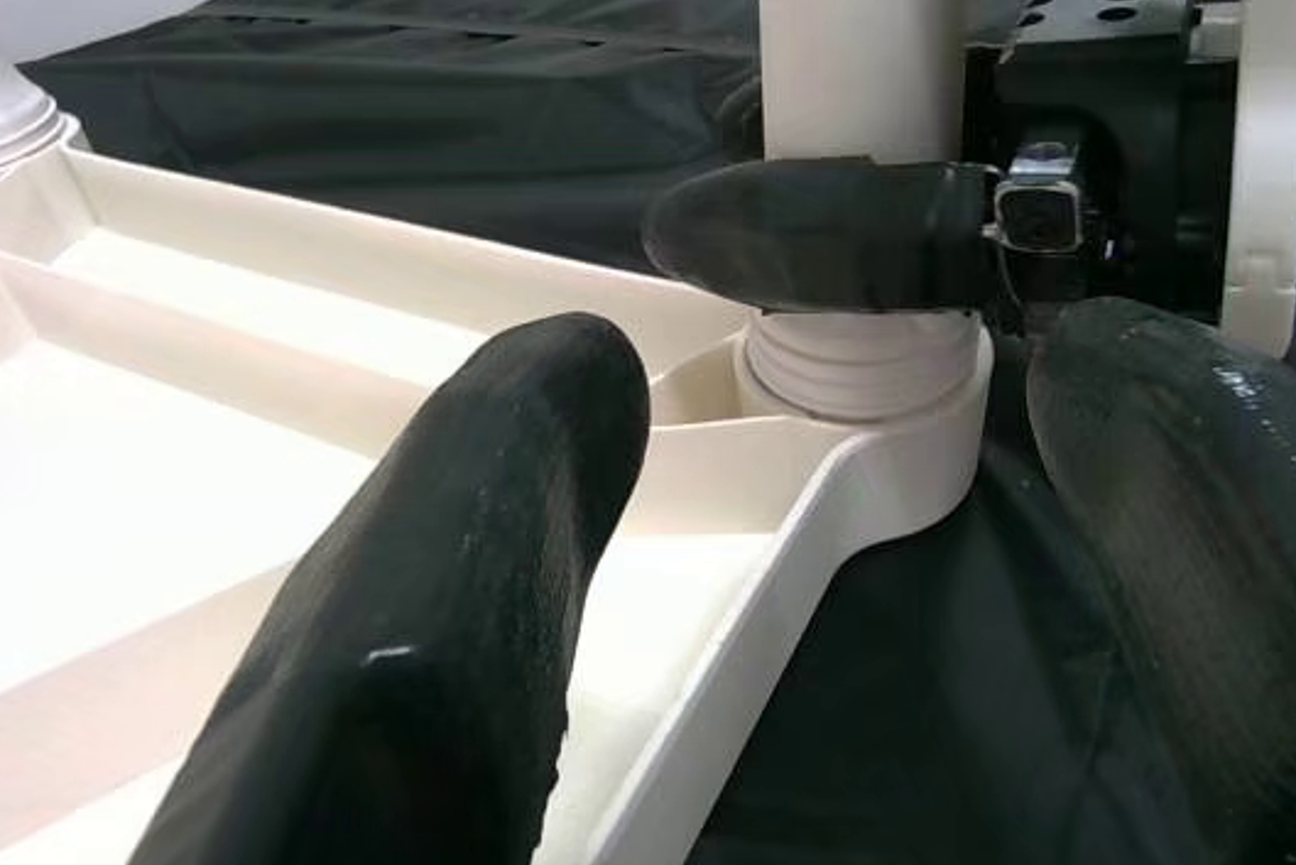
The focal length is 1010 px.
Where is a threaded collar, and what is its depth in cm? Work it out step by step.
Location: (861, 371)
Endpoints: (751, 368), (973, 365)
Size in pixels = sqrt((973 - 751)**2 + (368 - 365)**2) = 222 px
Physical size ~ 4.4 cm
Depth = focal length * physical size / size in pixels = 1010 * 4.4 / 222 = 20.0 cm
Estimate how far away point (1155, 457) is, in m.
0.074
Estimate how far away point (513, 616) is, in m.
0.062
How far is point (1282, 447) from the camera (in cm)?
6.5
